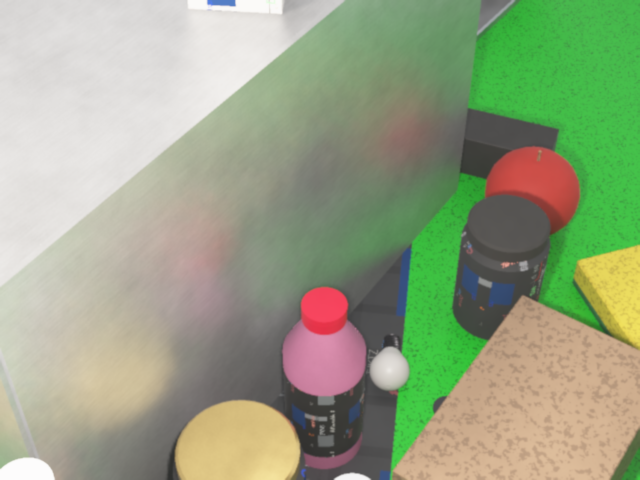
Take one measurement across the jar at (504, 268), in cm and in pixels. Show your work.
Physical size ~ 6.5 cm
Edge pixels: (458, 261), (543, 274)
Apparent size = sqrt((543 - 458)**2 + (274 - 261)**2) = 86 px
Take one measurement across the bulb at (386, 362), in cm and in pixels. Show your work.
Physical size ~ 2.8 cm
Edge pixels: (371, 362), (407, 362)
Apparent size = 407 - 371 = 36 px
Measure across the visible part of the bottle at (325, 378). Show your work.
Physical size ~ 5.5 cm
Edge pixels: (284, 378), (364, 378)
Apparent size = 364 - 284 = 80 px
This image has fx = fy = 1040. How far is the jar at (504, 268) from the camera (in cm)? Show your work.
Distance = focal length * physical size / apparent size = 1040 * 6.5 / 86 = 78.6 cm
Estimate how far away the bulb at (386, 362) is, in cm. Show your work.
Distance = focal length * physical size / apparent size = 1040 * 2.8 / 36 = 80.9 cm
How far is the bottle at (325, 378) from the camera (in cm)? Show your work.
Distance = focal length * physical size / apparent size = 1040 * 5.5 / 80 = 71.5 cm
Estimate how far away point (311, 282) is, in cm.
77.6
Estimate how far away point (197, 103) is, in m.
0.569
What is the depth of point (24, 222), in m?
0.505
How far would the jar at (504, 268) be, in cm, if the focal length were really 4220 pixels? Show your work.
Distance = focal length * physical size / apparent size = 4220 * 6.5 / 86 = 319.0 cm
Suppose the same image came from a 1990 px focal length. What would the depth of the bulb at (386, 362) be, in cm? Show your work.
Distance = focal length * physical size / apparent size = 1990 * 2.8 / 36 = 154.8 cm
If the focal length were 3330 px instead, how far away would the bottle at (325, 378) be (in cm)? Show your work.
Distance = focal length * physical size / apparent size = 3330 * 5.5 / 80 = 228.9 cm
